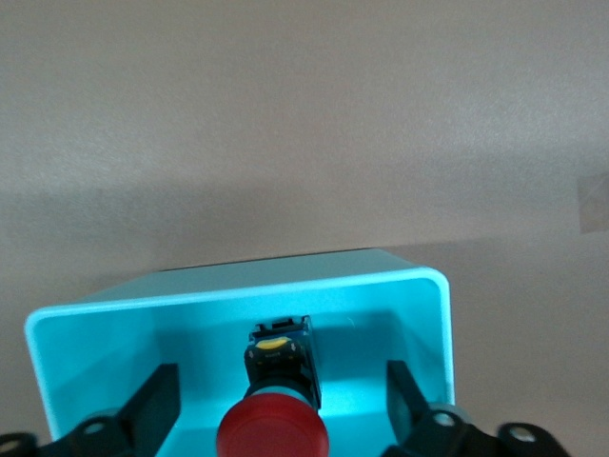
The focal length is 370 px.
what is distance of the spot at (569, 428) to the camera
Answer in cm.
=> Around 20.5 cm
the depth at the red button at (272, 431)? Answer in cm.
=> Around 11.6 cm
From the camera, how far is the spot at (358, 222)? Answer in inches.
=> Around 7.4 in
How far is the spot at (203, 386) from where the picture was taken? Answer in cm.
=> Around 20.3 cm
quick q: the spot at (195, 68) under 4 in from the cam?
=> No
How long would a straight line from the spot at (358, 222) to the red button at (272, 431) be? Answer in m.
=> Around 0.106 m
